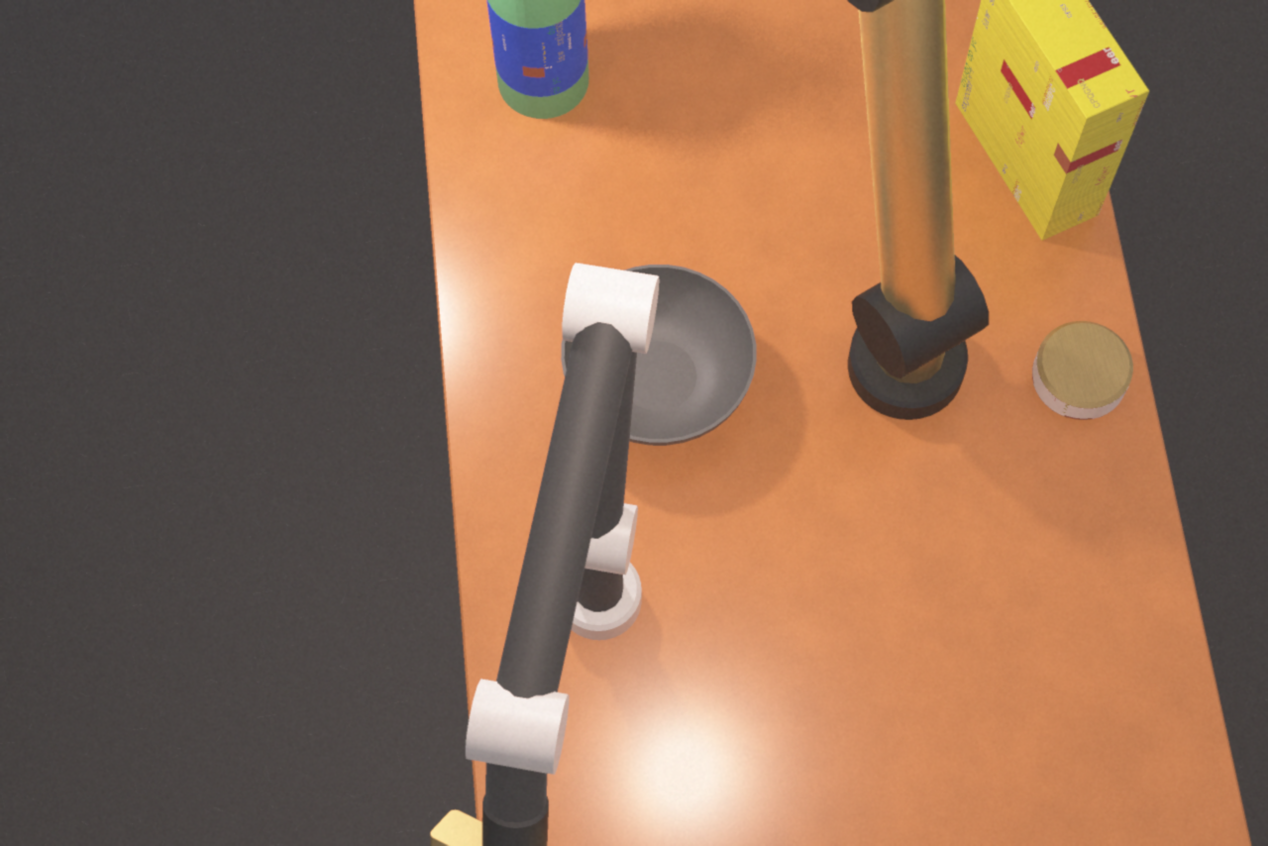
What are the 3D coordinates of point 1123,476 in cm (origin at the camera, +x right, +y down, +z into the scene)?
(43.2, 4.8, 185.7)

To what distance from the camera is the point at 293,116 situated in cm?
309.2

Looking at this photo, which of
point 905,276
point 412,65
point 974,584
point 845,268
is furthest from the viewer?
point 412,65

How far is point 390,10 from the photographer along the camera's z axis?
10.368 ft

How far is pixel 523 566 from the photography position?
1.440m

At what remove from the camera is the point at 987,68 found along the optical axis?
1897 mm

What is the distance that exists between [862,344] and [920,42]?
0.426 metres

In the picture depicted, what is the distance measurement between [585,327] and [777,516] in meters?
0.433

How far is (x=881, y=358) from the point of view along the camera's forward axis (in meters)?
1.806

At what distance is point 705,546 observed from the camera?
6.025 ft

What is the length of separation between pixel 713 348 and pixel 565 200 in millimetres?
208

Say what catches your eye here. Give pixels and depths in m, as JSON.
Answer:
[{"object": "can", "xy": [1082, 370], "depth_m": 1.859}]

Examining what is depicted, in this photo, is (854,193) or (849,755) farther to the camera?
(854,193)

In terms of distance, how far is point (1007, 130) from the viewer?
6.271ft

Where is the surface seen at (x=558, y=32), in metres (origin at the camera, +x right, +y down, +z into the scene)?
(-0.067, -0.348, 1.874)

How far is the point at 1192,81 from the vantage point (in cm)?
310.0

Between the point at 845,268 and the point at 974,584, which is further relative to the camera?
the point at 845,268

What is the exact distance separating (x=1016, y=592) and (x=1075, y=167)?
372 millimetres
